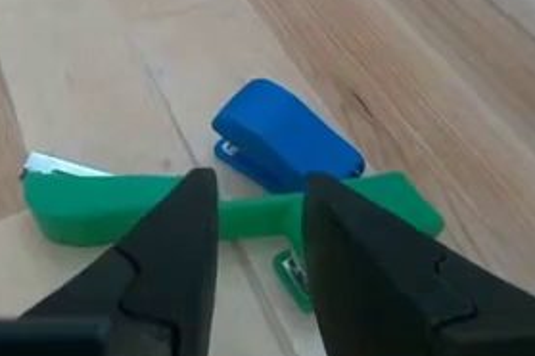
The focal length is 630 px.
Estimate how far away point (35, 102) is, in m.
0.194
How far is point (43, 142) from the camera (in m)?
0.184
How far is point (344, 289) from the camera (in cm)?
8.2
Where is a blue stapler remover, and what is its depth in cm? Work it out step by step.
Position in the image: (280, 144)
Edge pixels: (256, 180), (313, 116)
Size in pixels = √((313 - 256)² + (180 - 116)²) = 86 px
Real size ≈ 2.3 cm
Depth = focal length × real size / size in pixels = 630 × 2.3 / 86 = 16.8 cm
